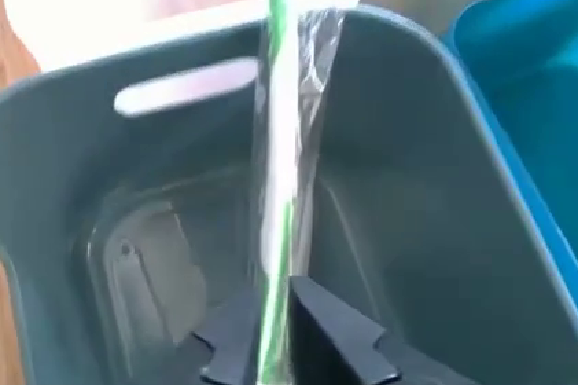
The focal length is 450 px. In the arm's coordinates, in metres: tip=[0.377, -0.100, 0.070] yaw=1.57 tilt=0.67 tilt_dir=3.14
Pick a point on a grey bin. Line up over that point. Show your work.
Grey bin: at (105, 256)
Spot straight below the gripper: (263, 316)
Gap right in the image ≈ -0.064 m
Gap up in the image ≈ 0.023 m
Image right, in the arm's axes = (cos(yaw), sin(yaw)) = (cos(1.57), sin(1.57)) = (0.001, 1.000)
Image up, in the arm's axes = (-sin(yaw), cos(yaw)) = (-1.000, 0.001)
Move = gap right * image right + gap up * image up = -0.064 * (0.001, 1.000) + 0.023 * (-1.000, 0.001) = (-0.023, -0.064) m
New position = tip + move = (0.377, -0.100) + (-0.023, -0.064) = (0.354, -0.164) m
Distance to move = sqrt((-0.023)^2 + (-0.064)^2) = 0.068 m
Lined up to begin with (within 0.02 m)? 0.068 >= 0.02, so no
